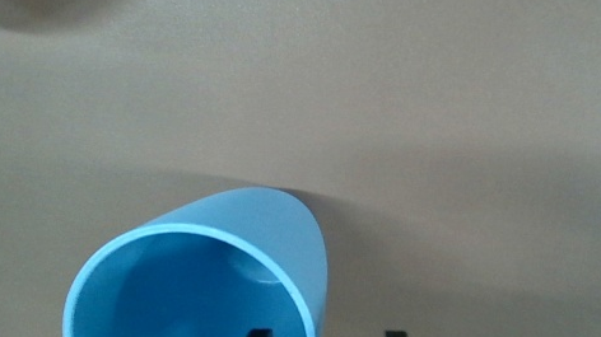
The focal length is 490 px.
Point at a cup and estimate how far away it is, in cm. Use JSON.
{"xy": [163, 305], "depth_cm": 19.9}
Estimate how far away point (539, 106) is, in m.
0.234
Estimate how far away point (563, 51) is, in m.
0.229
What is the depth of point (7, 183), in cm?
25.3
